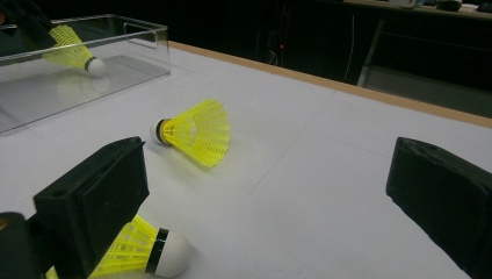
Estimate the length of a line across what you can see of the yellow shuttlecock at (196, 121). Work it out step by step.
Real size ~ 5.7 cm
Opposite edges: (182, 151), (208, 98)
Size in pixels = sqrt((208 - 182)**2 + (151 - 98)**2) = 59 px
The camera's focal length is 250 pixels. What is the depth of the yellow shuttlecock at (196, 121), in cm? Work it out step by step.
Depth = focal length * real size / size in pixels = 250 * 5.7 / 59 = 24.2 cm
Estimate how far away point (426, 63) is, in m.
1.199
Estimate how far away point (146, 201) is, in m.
0.207
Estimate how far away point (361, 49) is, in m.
1.300
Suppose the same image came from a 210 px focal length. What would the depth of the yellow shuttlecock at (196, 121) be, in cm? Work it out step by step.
Depth = focal length * real size / size in pixels = 210 * 5.7 / 59 = 20.3 cm
